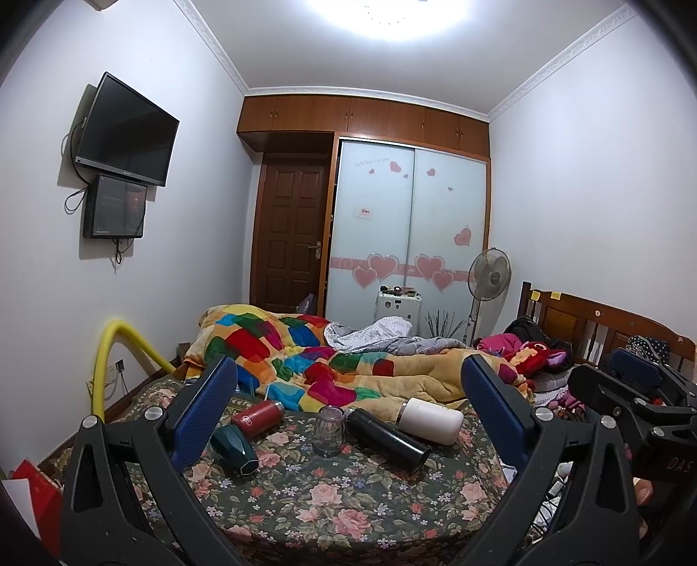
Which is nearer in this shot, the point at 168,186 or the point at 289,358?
the point at 289,358

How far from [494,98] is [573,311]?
6.653ft

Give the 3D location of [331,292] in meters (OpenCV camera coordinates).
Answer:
(-0.165, 0.107, 2.469)

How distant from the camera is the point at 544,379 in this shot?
3.187 feet

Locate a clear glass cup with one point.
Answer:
[329,431]

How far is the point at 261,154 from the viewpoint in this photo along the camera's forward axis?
113.09 inches

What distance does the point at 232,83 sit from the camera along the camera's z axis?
6.014ft

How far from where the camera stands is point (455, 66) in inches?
59.04

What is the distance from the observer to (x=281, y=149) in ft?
9.111

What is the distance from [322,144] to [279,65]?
100.7cm

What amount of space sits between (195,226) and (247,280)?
50.93 inches

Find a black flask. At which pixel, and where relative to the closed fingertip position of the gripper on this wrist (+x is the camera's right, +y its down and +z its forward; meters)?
[390, 440], offset (0.081, 0.278, 0.323)

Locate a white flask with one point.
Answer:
(431, 420)

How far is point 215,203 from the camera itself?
2135 mm

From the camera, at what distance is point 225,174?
2.209 m

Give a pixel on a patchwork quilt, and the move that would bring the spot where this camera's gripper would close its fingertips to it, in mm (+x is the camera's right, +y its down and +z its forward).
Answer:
(305, 362), offset (-177, 295, 915)

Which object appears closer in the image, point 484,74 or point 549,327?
point 549,327

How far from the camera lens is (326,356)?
1.085 meters

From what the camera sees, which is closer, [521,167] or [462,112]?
[521,167]

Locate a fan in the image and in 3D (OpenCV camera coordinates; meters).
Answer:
[488,274], at (1.082, -0.045, 1.886)

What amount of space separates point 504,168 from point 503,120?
52.5 centimetres

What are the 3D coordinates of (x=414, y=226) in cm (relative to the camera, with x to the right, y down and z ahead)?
(60.6, -50.3, 239.0)

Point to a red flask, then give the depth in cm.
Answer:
(257, 418), 48.8 cm
